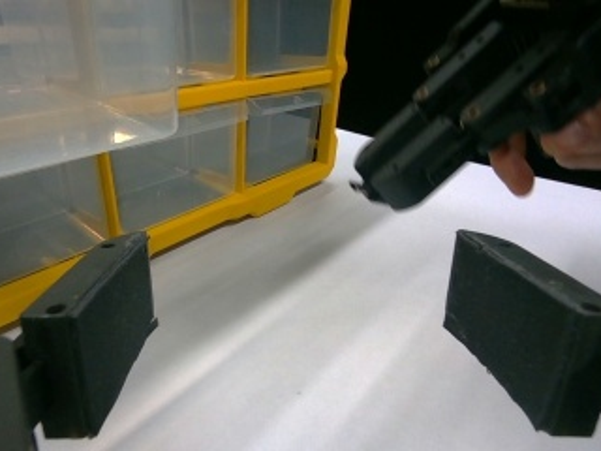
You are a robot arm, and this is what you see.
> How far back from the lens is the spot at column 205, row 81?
11.5 inches
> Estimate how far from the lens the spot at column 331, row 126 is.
16.9 inches
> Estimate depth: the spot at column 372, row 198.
7.6 inches
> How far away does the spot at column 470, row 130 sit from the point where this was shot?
6.9 inches
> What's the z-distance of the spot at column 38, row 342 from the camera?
2.5 inches
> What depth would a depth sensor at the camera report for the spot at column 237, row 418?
7.7 inches
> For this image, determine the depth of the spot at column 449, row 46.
8.5 inches
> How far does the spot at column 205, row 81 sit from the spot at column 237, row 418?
8.8 inches
